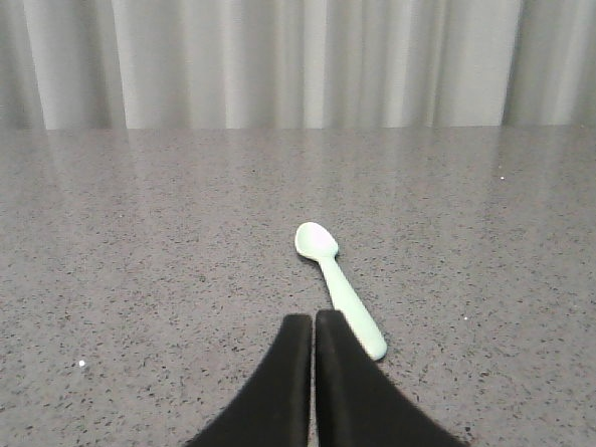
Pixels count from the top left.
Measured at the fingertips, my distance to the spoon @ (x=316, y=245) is 26 cm.
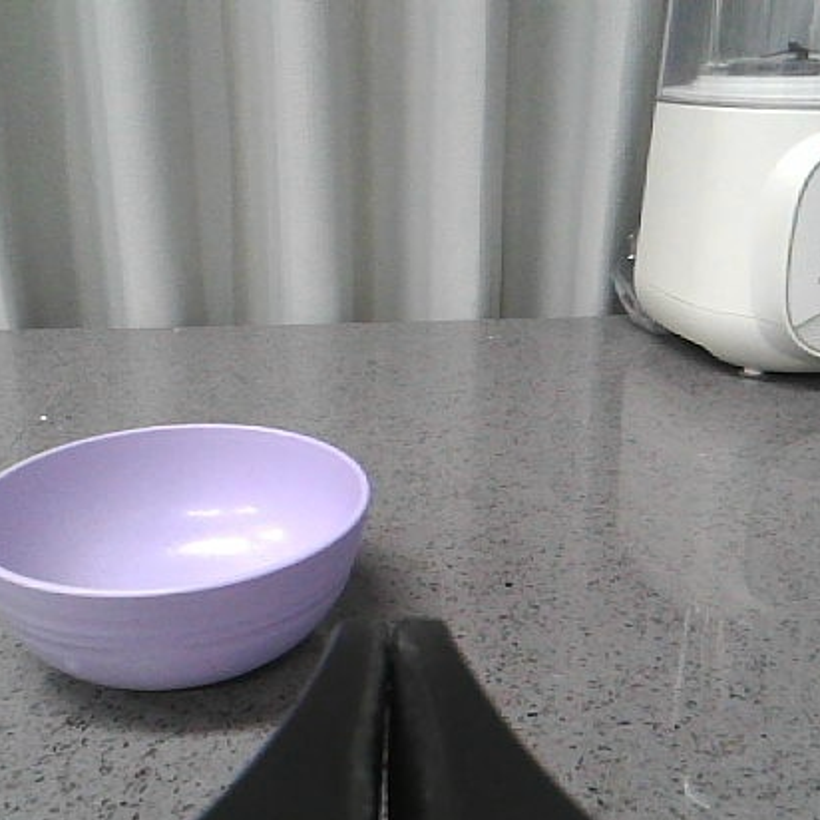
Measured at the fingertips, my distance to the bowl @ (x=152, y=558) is 27 cm.
